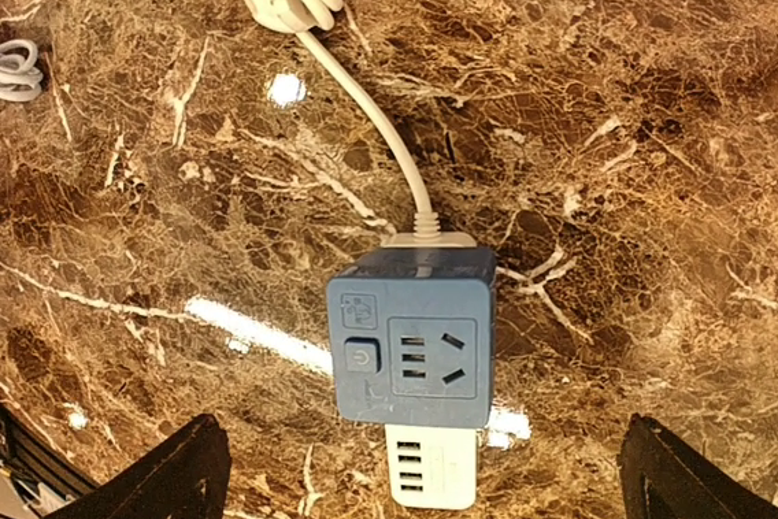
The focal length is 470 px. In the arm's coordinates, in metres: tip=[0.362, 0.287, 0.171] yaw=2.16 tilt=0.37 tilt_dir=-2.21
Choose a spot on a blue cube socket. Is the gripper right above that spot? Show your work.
Blue cube socket: pixel (412, 348)
Where the gripper would land: (452, 343)
Offset right in the picture ≈ -0.014 m
Offset up in the picture ≈ -0.003 m
Picture right, in the arm's axes = (cos(yaw), sin(yaw)) = (cos(2.16), sin(2.16)) = (-0.556, 0.831)
Picture up, in the arm's axes = (-sin(yaw), cos(yaw)) = (-0.831, -0.556)
Move = offset right * picture right + offset up * picture up = -0.014 * (-0.556, 0.831) + (-0.003) * (-0.831, -0.556) = (0.010, -0.010) m
New position = tip + move = (0.362, 0.287) + (0.010, -0.010) = (0.372, 0.277) m
Length of the move = sqrt(0.010^2 + (-0.010)^2) = 0.014 m
Lined up (within 0.02 m)? 0.014 < 0.02, so yes
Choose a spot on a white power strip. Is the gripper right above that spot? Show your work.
White power strip: pixel (430, 469)
Where the gripper would land: (452, 343)
Offset right in the picture ≈ -0.016 m
Offset up in the picture ≈ -0.103 m
Picture right, in the arm's axes = (cos(yaw), sin(yaw)) = (cos(2.16), sin(2.16)) = (-0.556, 0.831)
Picture up, in the arm's axes = (-sin(yaw), cos(yaw)) = (-0.831, -0.556)
Move = offset right * picture right + offset up * picture up = -0.016 * (-0.556, 0.831) + (-0.103) * (-0.831, -0.556) = (0.094, 0.044) m
New position = tip + move = (0.362, 0.287) + (0.094, 0.044) = (0.456, 0.331) m
Length of the move = sqrt(0.094^2 + 0.044^2) = 0.104 m
Lined up (within 0.02 m)? 0.104 >= 0.02, so no
